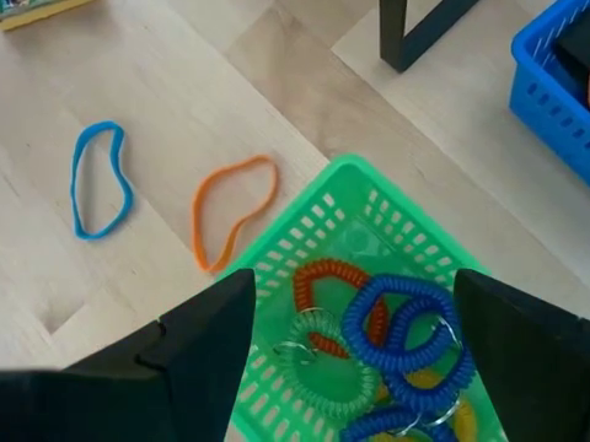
Question: How far are the fingers' ends from the green basket seen at (x=343, y=203)?
Answer: About 3.5 inches

